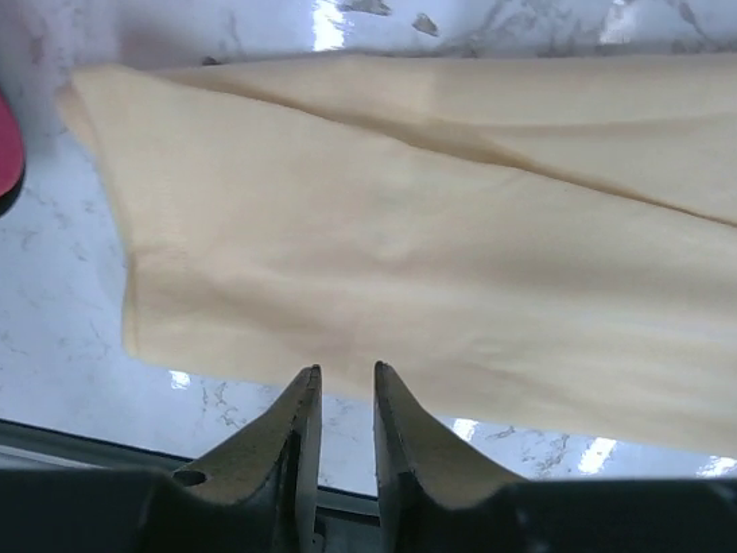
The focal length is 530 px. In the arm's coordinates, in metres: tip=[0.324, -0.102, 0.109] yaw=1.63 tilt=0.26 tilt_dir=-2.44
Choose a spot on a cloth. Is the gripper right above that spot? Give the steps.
Cloth: at (536, 235)
Spot straight below the gripper: (382, 219)
Offset right in the image ~ 0.065 m
Offset up in the image ~ -0.005 m
Image right, in the arm's axes = (cos(yaw), sin(yaw)) = (cos(1.63), sin(1.63)) = (-0.059, 0.998)
Image up, in the arm's axes = (-sin(yaw), cos(yaw)) = (-0.998, -0.059)
Move = offset right * image right + offset up * image up = 0.065 * (-0.059, 0.998) + (-0.005) * (-0.998, -0.059) = (0.001, 0.065) m
New position = tip + move = (0.324, -0.102) + (0.001, 0.065) = (0.325, -0.037) m
Length of the move = sqrt(0.001**2 + 0.065**2) = 0.065 m
Lined up (within 0.02 m)? 0.065 >= 0.02, so no
